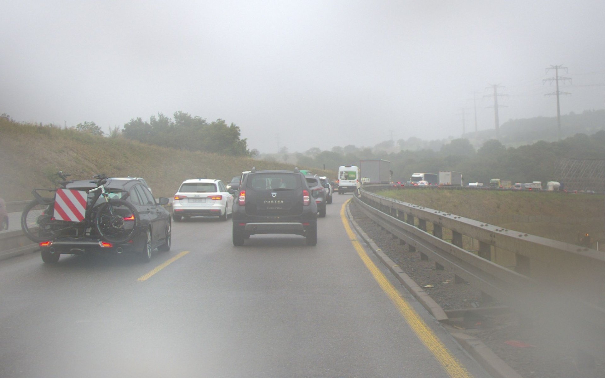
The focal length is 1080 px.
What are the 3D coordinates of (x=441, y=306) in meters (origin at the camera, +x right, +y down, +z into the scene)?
(1.54, 1.32, 11.80)

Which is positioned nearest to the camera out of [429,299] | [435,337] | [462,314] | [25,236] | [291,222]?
[435,337]

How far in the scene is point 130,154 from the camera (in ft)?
55.1

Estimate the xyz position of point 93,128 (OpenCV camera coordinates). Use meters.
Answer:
(-3.21, -0.87, 16.73)

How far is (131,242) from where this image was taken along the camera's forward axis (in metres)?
17.2

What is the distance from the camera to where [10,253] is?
19051 mm

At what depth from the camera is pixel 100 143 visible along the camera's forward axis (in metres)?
16.7

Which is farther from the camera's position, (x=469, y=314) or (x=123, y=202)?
(x=123, y=202)

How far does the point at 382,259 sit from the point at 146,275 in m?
4.63

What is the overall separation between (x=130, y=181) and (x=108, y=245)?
254 cm

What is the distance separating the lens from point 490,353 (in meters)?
8.68

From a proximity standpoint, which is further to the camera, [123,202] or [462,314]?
[123,202]

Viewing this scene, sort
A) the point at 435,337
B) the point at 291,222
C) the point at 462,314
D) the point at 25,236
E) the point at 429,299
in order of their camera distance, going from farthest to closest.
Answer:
the point at 291,222, the point at 25,236, the point at 429,299, the point at 462,314, the point at 435,337

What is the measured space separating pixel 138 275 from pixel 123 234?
27.5 inches

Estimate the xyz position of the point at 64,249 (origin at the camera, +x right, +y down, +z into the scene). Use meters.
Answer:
(-3.63, 0.98, 16.64)

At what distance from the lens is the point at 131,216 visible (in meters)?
16.8

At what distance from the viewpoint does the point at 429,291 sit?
44.1ft

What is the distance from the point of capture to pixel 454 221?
46.8 feet

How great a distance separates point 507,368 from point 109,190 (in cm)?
988

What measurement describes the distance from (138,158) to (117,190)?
80 centimetres

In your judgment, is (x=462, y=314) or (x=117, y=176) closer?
(x=462, y=314)

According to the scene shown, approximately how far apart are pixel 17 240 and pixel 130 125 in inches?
96.5

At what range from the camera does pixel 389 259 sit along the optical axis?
18.7m
